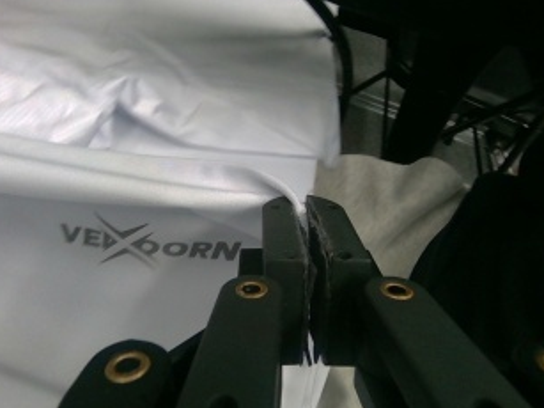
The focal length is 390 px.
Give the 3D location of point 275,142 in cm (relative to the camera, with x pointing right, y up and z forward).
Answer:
(0.2, 3.9, 24.7)

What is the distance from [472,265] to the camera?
25.8cm

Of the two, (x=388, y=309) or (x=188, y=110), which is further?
(x=188, y=110)

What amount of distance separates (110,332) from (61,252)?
0.140 feet

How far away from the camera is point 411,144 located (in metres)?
0.523

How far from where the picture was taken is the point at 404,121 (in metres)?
0.511

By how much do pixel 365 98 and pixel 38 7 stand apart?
128.7 cm

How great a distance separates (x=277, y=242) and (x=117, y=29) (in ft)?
0.819

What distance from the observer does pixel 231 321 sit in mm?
64

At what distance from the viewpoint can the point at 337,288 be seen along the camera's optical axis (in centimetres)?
8.1

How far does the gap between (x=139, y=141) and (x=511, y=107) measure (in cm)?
82.2

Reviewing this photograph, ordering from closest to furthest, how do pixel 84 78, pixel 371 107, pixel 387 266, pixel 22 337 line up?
1. pixel 22 337
2. pixel 84 78
3. pixel 387 266
4. pixel 371 107

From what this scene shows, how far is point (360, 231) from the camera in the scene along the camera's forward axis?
0.321 metres

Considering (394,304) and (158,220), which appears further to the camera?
(158,220)

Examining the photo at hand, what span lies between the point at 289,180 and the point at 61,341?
145mm

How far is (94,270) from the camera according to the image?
0.556 feet

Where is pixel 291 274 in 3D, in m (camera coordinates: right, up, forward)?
(0.004, -0.015, 0.082)

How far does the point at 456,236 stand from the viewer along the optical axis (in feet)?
0.929

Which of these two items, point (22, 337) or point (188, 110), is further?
point (188, 110)

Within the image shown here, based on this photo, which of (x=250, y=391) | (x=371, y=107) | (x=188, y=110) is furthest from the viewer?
(x=371, y=107)

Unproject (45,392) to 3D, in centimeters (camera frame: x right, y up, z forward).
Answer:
(-8.2, -6.8, 13.6)

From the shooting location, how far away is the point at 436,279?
0.269 metres

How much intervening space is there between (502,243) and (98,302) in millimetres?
251
